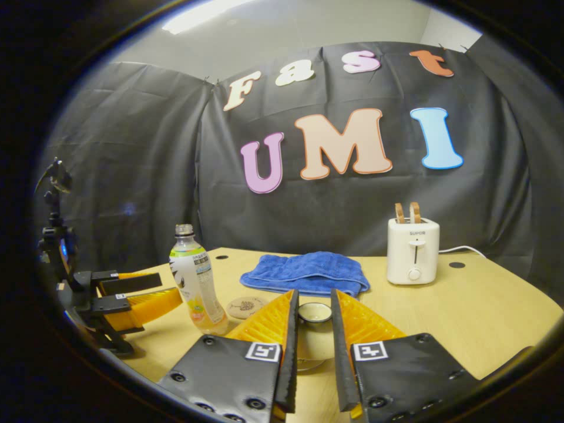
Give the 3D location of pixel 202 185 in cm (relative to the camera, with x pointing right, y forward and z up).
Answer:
(-56.5, 123.3, 20.6)

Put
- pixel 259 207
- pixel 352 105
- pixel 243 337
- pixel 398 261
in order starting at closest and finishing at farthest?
pixel 243 337 → pixel 398 261 → pixel 352 105 → pixel 259 207

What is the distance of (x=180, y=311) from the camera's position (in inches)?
13.37

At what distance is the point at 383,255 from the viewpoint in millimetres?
701

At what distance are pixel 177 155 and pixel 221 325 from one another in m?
1.254

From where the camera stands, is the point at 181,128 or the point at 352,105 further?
the point at 181,128

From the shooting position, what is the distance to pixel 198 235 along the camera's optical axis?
1205 millimetres

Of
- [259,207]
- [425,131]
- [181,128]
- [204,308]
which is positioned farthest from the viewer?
[181,128]

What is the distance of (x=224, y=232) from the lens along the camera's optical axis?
1.152 m

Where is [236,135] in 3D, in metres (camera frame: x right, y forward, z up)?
(-0.312, 1.105, 0.548)

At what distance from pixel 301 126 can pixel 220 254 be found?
81.0 centimetres

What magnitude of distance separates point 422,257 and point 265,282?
41.8 centimetres

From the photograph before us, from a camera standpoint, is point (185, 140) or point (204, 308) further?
point (185, 140)

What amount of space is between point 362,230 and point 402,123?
0.587 meters

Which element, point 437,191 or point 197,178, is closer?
point 437,191

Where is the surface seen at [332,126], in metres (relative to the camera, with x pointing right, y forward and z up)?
(0.217, 0.769, 0.453)

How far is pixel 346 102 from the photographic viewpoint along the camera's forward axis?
0.742m

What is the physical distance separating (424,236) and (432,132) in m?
0.599

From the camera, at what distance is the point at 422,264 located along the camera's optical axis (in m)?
0.345

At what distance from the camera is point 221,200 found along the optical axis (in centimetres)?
115.3

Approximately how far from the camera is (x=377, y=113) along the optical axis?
67.1cm

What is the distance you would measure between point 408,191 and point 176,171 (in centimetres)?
135.0

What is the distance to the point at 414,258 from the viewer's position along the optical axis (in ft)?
1.172
